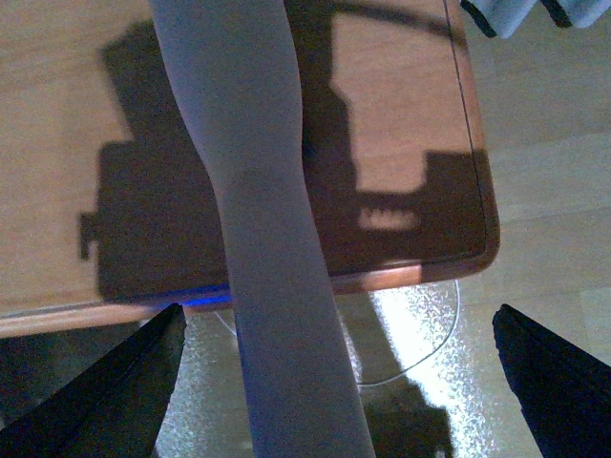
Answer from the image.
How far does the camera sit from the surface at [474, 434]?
It's roughly 24.5 inches from the lens.

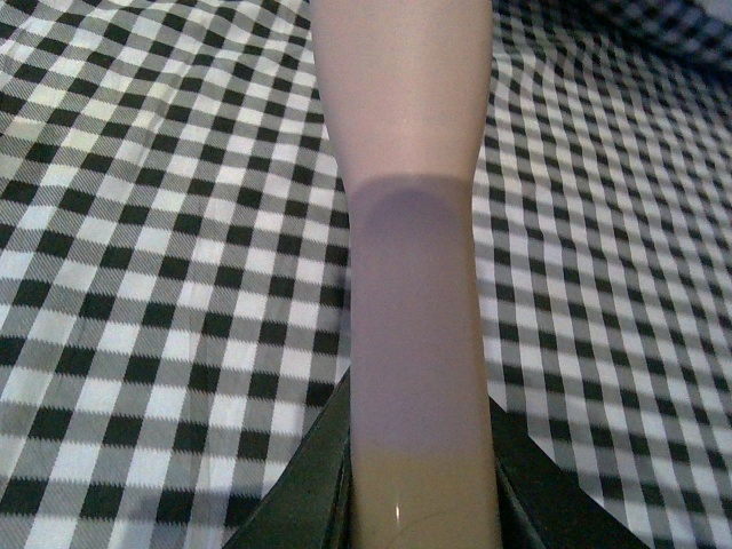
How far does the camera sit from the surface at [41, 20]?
It's roughly 8.4 inches from the lens.

